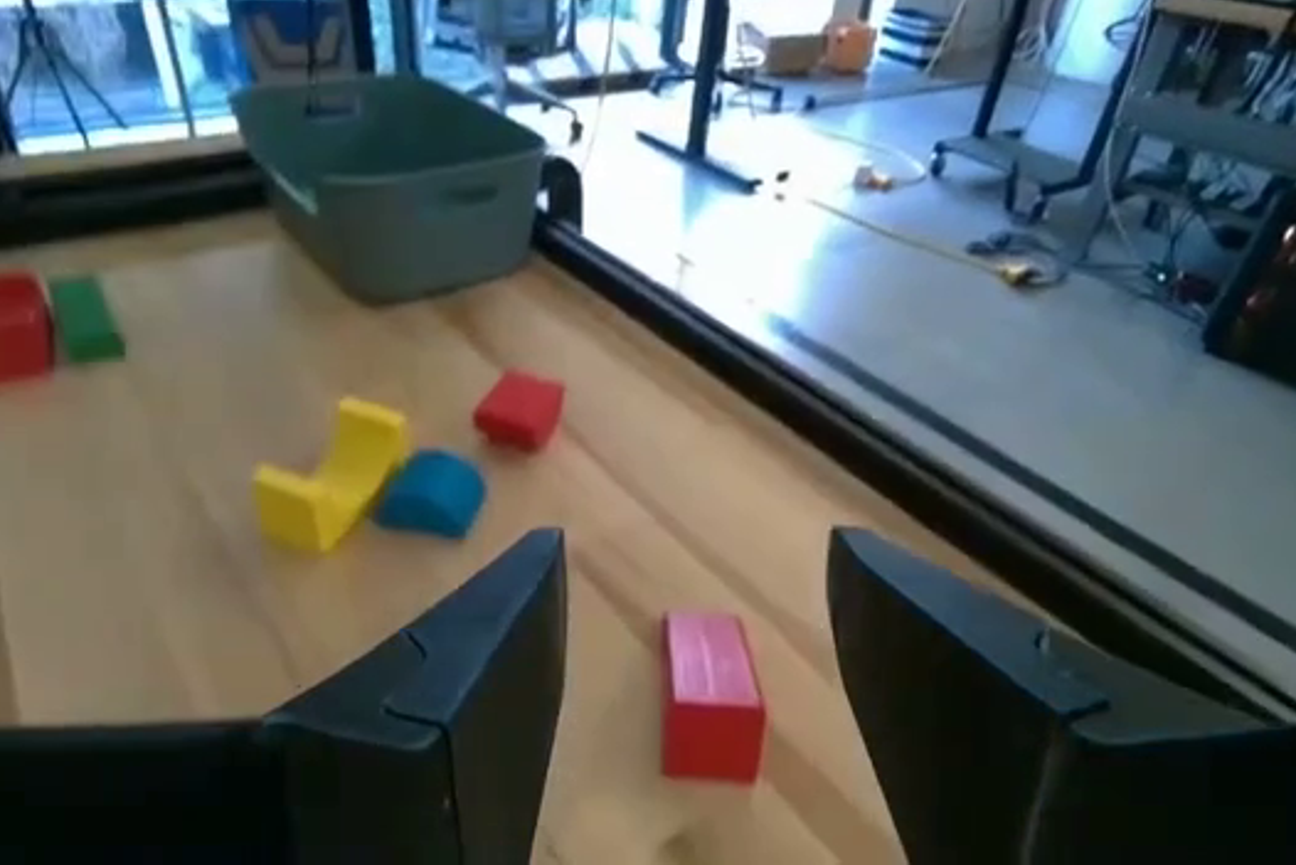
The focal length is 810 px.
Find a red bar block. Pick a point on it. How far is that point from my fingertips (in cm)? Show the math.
Where the fingertips would meet: at (709, 560), depth: about 10.9 cm
Red bar block: at (708, 693), depth: about 24.7 cm
Ahead = object depth - fingertip depth = 24.7 - 10.9 = 13.8 cm
Right of the fingertips: about 1.3 cm
Down from the fingertips: about 6.5 cm
Distance = sqrt(ahead^2 + right^2 + down^2) = sqrt(13.8^2 + 1.3^2 + 6.5^2) = 15.3 cm
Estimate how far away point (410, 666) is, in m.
0.07
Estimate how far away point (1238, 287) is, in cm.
224.8
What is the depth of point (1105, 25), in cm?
335.7
